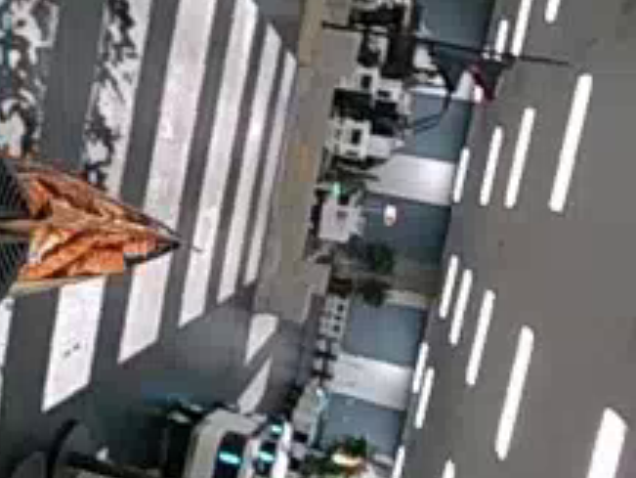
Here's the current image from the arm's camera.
Point (523,429) is how far from point (414,397)? Report lengths in feet. Tell me briefly.
27.2 feet or so.

Camera distance of point (523,429)? Report lengths in feet. Tell me briefly.
Somewhere near 19.2 feet.

Could you figure out which of point (309,30) and point (414,397) is farther away? Tell me briefly.
Point (414,397), I'd say.

How far into the scene is point (127,444), counting from the camera? Report lengths in feet. Tell me briefly.
It's roughly 11.8 feet from the lens.

Estimate how far from the lens point (209,338) is. Report lengths in feet. Tell me briefly.
Its depth is about 16.6 feet.

Next, the distance between point (309,30) and point (329,171). Report lengths in feet. Tell me briefly.
About 12.2 feet, straight-line.

What's the camera's distance to point (350,288)? Report lengths in feet. Tell me briefly.
48.2 feet.

